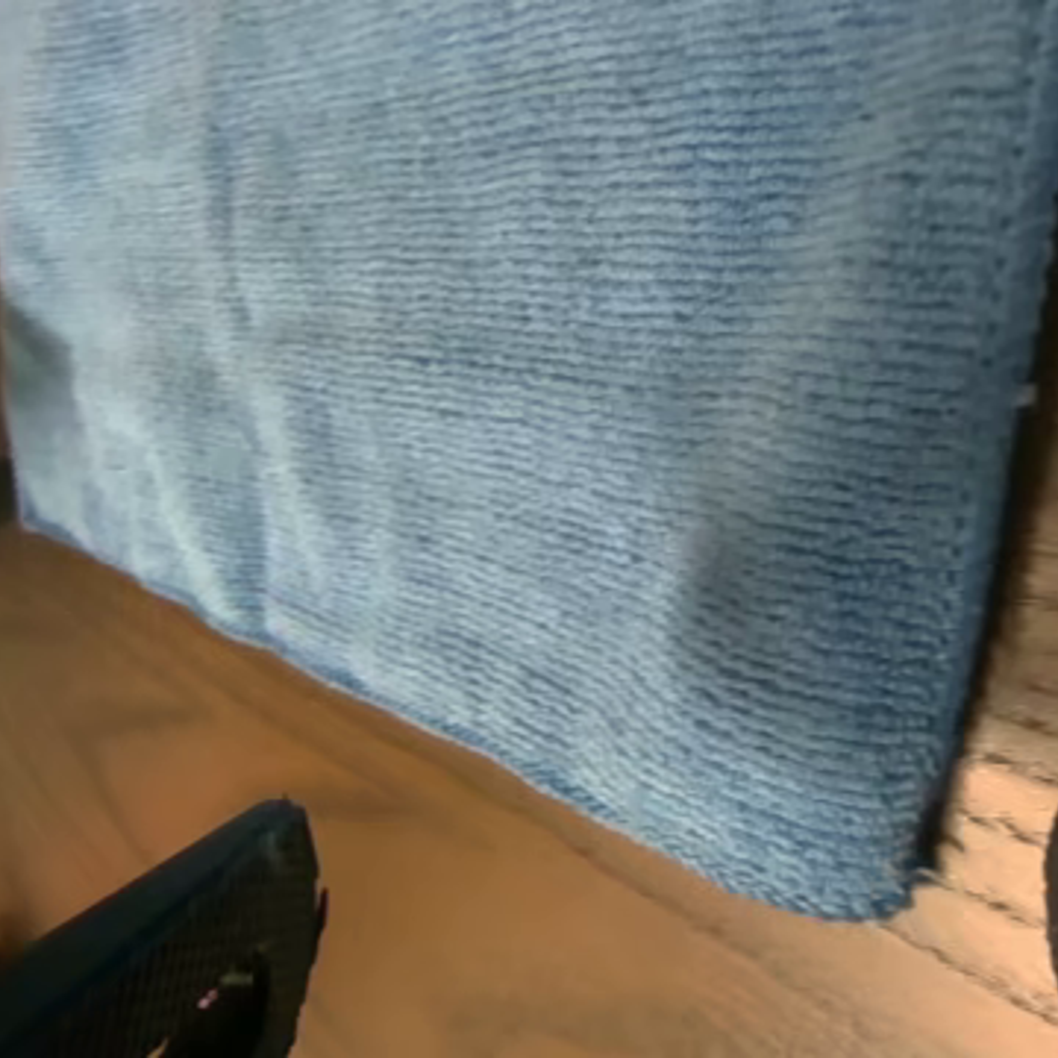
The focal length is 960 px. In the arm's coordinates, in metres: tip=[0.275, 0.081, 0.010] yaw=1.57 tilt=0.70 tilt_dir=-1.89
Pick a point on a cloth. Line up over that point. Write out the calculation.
Cloth: pixel (521, 295)
Going straight down, the gripper lands at: (797, 785)
Gap right in the picture ≈ -0.047 m
Gap up in the picture ≈ 0.056 m
Picture right, in the arm's axes = (cos(yaw), sin(yaw)) = (cos(1.57), sin(1.57)) = (0.001, 1.000)
Picture up, in the arm's axes = (-sin(yaw), cos(yaw)) = (-1.000, 0.001)
Move = gap right · picture right + gap up · picture up = -0.047 · (0.001, 1.000) + 0.056 · (-1.000, 0.001) = (-0.056, -0.047) m
Target = tip + move = (0.275, 0.081) + (-0.056, -0.047) = (0.219, 0.034) m
Length of the move = √((-0.056)² + (-0.047)²) = 0.073 m
Lined up before moving (within 0.02 m)? 0.073 ≥ 0.02, so no
